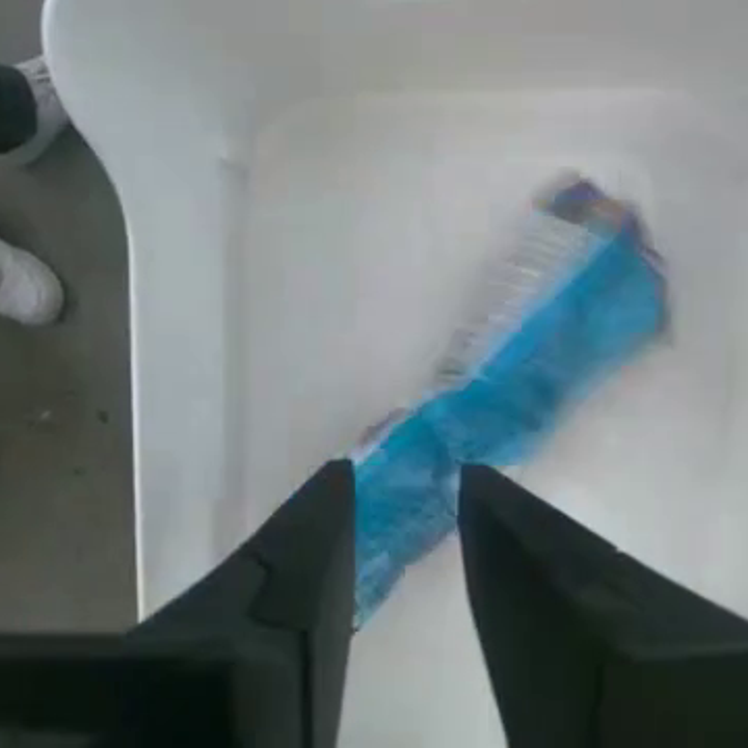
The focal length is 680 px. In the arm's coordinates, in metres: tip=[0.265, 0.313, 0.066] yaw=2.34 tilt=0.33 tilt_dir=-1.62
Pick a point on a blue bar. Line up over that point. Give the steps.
Blue bar: at (532, 354)
Where the gripper would land: (442, 432)
Error right in the image ~ 0.020 m
Error up in the image ~ 0.017 m
Image right, in the arm's axes = (cos(yaw), sin(yaw)) = (cos(2.34), sin(2.34)) = (-0.696, 0.718)
Image up, in the arm's axes = (-sin(yaw), cos(yaw)) = (-0.718, -0.696)
Move = error right * image right + error up * image up = 0.020 * (-0.696, 0.718) + 0.017 * (-0.718, -0.696) = (-0.026, 0.003) m
Goal = tip + move = (0.265, 0.313) + (-0.026, 0.003) = (0.239, 0.316) m
Distance to move = sqrt((-0.026)**2 + 0.003**2) = 0.026 m
Lined up before the move (within 0.02 m)? 0.026 >= 0.02, so no
